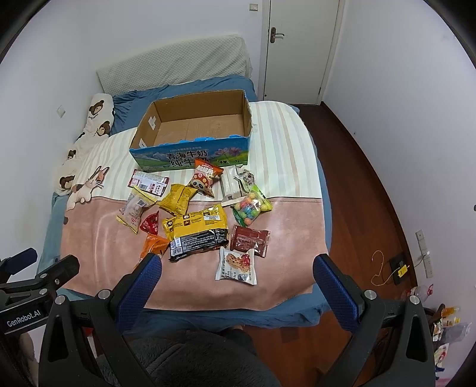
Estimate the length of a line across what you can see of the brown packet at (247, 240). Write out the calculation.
True span ≈ 8.7 cm
Endpoints: (230, 238), (267, 244)
Span in the image = √((267 − 230)² + (244 − 238)²) = 37 px
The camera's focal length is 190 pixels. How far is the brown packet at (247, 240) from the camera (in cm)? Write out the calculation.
Distance = focal length × true span ÷ span in the image = 190 × 8.7 ÷ 37 = 44.7 cm
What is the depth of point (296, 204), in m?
0.453
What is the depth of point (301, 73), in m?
1.576
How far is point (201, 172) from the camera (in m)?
0.455
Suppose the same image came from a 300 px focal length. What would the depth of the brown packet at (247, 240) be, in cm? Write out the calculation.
Distance = focal length × true span ÷ span in the image = 300 × 8.7 ÷ 37 = 70.5 cm
